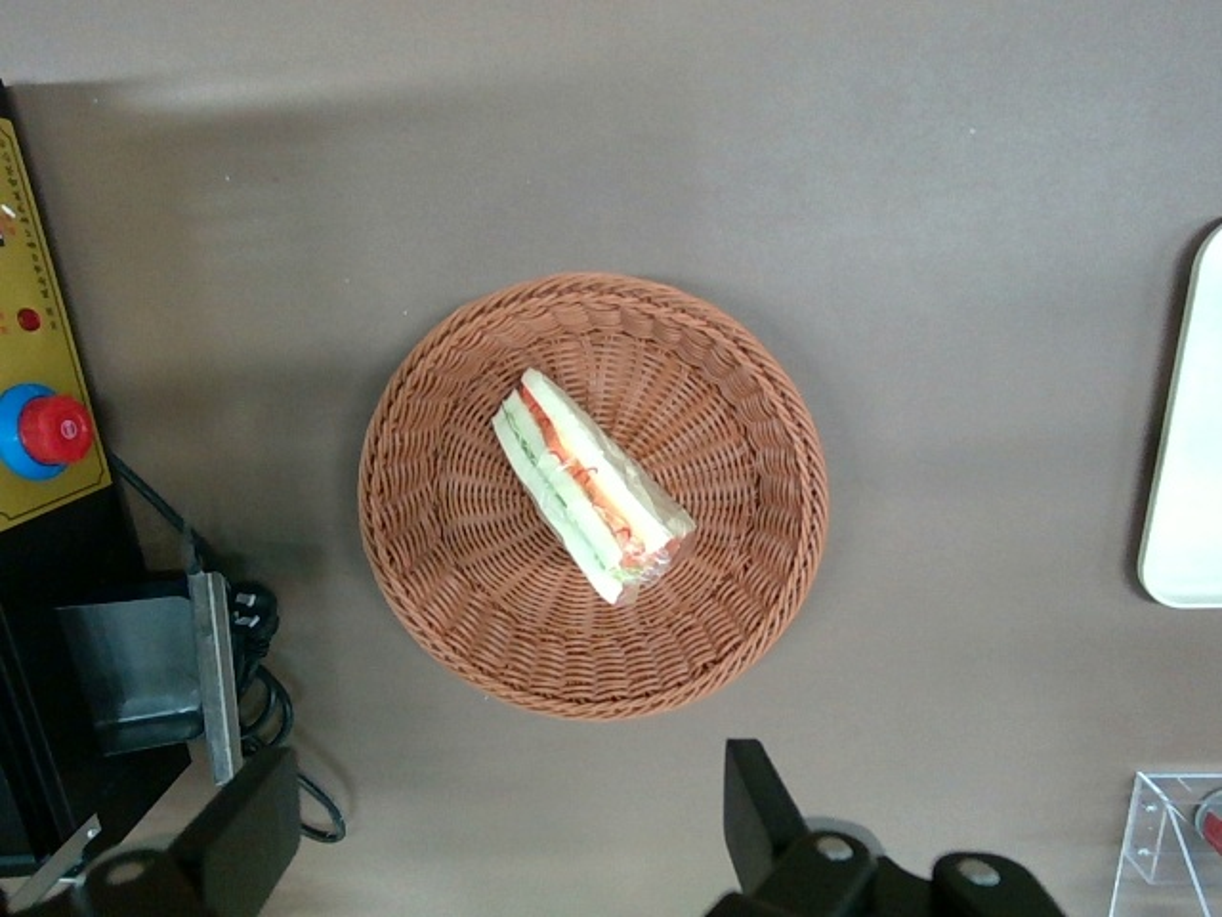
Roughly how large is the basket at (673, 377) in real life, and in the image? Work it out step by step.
True span ≈ 29.0 cm
Edges: (359, 496), (827, 496)
Span in the image = 827 − 359 = 468 px
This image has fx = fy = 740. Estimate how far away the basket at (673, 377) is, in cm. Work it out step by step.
Depth = focal length × true span ÷ span in the image = 740 × 29.0 ÷ 468 = 45.9 cm
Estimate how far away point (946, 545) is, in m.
0.52
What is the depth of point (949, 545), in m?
0.52
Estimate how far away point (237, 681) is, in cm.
52.5
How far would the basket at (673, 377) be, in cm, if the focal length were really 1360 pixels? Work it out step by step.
Depth = focal length × true span ÷ span in the image = 1360 × 29.0 ÷ 468 = 84.3 cm
